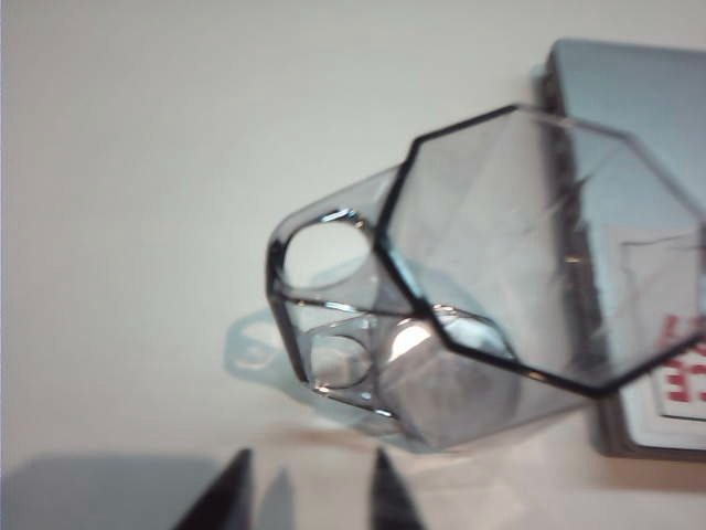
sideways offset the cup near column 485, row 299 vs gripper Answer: 6 cm right
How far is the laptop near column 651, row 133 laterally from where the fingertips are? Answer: 15 cm right
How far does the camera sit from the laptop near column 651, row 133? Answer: approx. 25 cm
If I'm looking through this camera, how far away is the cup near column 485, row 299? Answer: approx. 22 cm
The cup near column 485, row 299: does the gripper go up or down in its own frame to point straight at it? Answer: down
